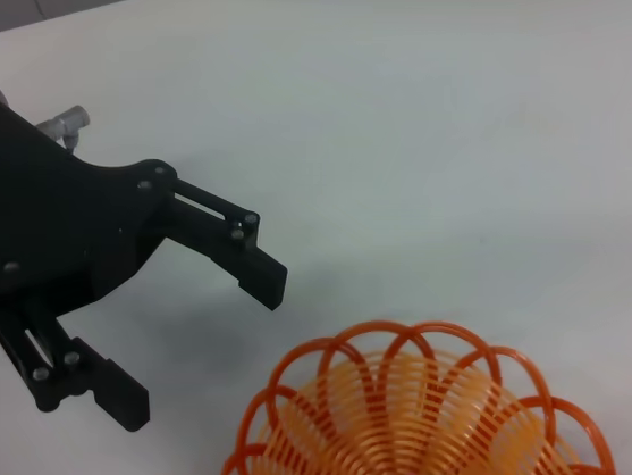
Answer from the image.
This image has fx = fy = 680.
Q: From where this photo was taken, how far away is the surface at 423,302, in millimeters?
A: 332 millimetres
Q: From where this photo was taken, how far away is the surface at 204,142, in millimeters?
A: 458 millimetres
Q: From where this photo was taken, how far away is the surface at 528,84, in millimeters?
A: 453 millimetres
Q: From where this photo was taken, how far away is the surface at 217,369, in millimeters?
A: 319 millimetres
